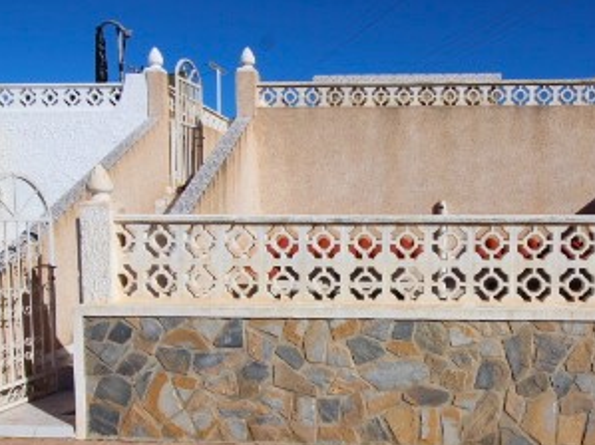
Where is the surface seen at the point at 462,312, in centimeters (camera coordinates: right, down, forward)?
(119, 65, 478)

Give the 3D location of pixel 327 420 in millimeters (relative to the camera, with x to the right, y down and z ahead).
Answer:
(230, 1460, 4987)

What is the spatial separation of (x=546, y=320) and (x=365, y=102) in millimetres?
5809

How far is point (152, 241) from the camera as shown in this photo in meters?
5.27

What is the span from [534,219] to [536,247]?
0.25m

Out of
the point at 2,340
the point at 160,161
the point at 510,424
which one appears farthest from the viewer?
the point at 160,161

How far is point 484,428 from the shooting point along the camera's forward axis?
4.79 meters

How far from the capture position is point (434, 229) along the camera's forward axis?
5003mm

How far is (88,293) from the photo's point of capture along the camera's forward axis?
529cm

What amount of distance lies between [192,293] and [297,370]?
99 centimetres

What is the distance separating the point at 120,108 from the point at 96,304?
590 centimetres

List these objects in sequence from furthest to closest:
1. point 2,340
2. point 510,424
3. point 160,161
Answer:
point 160,161, point 2,340, point 510,424

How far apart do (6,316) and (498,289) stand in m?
4.01

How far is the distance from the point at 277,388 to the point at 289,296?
0.68 meters

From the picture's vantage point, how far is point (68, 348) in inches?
293

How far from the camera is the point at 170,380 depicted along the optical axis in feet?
17.1

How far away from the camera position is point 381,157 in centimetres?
981

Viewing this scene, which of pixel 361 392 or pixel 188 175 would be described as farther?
pixel 188 175

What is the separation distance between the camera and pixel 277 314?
5023 millimetres

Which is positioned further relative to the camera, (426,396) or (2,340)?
(2,340)

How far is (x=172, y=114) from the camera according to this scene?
10.2 meters

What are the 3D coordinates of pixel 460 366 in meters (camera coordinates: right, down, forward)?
(1.18, 1.04, 4.81)

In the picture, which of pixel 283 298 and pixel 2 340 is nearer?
pixel 283 298
